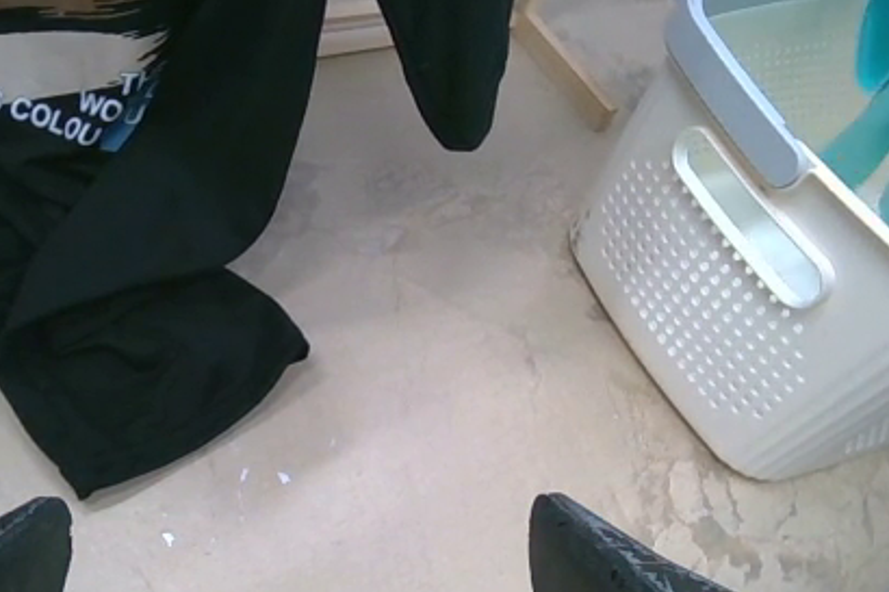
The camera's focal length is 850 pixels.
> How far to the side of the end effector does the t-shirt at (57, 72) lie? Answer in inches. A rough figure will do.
6 inches to the left
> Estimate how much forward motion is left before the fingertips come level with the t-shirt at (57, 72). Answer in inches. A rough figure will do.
14 inches
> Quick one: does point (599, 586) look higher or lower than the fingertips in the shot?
lower
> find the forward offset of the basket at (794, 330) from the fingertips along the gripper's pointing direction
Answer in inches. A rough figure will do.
9 inches
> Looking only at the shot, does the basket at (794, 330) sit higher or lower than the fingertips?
higher
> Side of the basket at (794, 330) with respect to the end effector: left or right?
right
